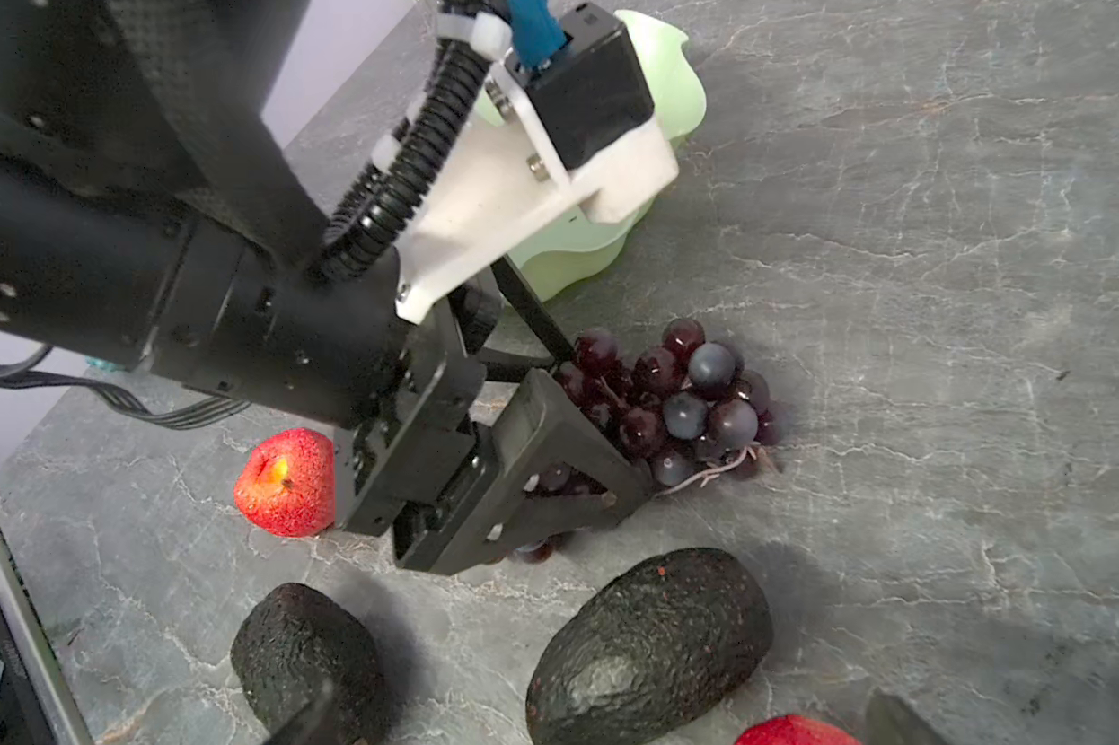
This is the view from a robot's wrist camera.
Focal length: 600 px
### Which direction, right or left, would a robot push the avocado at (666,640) to get it to the small red apple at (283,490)?
Left

### To place the avocado at the small red apple, would a person move it down or up in the picture?
Up

### Can you tell whether the small red apple is farther from the camera or closer to it than the avocado?
Farther

